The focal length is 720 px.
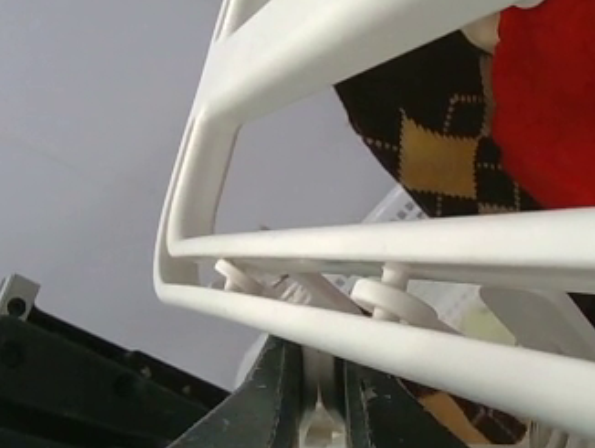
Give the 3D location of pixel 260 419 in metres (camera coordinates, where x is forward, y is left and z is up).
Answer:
(0.095, 0.005, -0.026)

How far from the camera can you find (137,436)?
0.688 feet

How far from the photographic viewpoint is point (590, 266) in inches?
2.82

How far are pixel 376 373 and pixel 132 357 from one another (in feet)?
0.421

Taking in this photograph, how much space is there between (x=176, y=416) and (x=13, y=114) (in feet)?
1.665

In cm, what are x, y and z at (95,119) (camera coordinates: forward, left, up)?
(66.9, 18.2, 9.3)

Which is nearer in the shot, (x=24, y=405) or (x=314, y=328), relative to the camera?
(x=314, y=328)

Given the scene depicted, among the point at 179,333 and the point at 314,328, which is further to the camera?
the point at 179,333

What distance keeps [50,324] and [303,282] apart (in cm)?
11.5

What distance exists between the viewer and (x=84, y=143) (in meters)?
0.676

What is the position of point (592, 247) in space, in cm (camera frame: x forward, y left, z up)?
(7.1, -3.0, -0.2)

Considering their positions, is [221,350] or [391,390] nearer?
[391,390]

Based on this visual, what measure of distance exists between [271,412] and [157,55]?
59.6 cm

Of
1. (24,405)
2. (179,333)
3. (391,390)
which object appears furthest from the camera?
(179,333)

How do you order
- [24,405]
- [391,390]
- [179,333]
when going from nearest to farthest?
[391,390] → [24,405] → [179,333]

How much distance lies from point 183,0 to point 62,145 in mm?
170

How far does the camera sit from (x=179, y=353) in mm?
806

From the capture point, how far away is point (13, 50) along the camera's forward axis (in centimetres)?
62.9

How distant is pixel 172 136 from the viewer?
0.690m

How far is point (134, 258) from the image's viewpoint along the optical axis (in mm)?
738

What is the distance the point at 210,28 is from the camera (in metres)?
0.653

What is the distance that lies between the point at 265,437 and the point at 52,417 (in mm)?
135

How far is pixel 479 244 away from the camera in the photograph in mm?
87
